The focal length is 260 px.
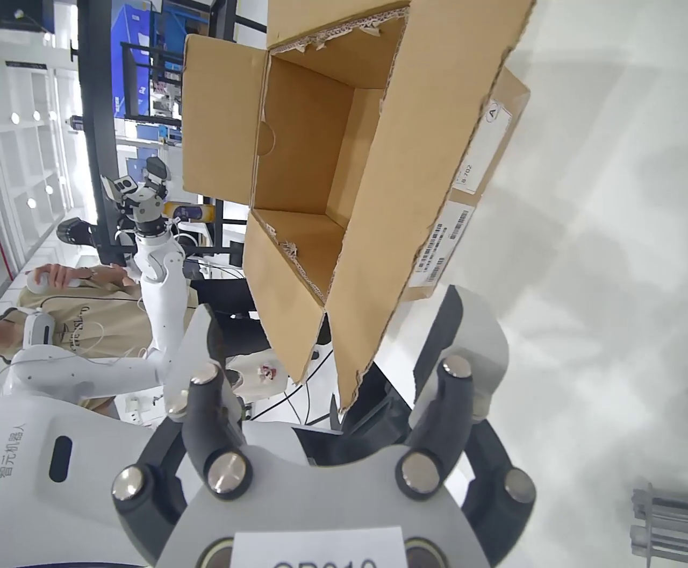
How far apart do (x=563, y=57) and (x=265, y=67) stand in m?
0.363

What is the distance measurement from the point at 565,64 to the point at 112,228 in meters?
1.037

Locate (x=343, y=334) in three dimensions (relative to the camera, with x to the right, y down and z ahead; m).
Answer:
(0.004, 0.035, 0.171)

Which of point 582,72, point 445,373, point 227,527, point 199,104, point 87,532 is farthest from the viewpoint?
point 199,104

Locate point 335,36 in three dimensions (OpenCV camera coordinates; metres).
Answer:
(-0.001, -0.227, 0.223)

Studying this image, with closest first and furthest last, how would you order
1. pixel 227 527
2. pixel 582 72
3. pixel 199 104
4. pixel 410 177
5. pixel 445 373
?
1. pixel 227 527
2. pixel 445 373
3. pixel 410 177
4. pixel 582 72
5. pixel 199 104

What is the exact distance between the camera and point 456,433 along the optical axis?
0.216 feet

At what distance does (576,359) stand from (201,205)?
1.051 m

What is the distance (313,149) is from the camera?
456mm

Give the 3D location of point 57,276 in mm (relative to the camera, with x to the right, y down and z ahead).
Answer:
(-884, -24, 772)

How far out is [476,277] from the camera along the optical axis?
0.286 meters

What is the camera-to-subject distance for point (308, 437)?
0.636m

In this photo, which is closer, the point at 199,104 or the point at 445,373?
the point at 445,373

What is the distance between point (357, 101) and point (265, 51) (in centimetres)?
15.7

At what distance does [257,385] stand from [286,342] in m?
1.227

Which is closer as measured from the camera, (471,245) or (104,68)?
(471,245)

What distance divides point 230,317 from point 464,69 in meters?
1.053

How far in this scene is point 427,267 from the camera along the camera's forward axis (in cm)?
29.6

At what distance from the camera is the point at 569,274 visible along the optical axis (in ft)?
0.698

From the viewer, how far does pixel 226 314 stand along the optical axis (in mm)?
1000

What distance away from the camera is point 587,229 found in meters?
0.199

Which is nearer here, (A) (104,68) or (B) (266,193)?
(B) (266,193)

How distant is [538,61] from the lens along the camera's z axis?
0.212 metres
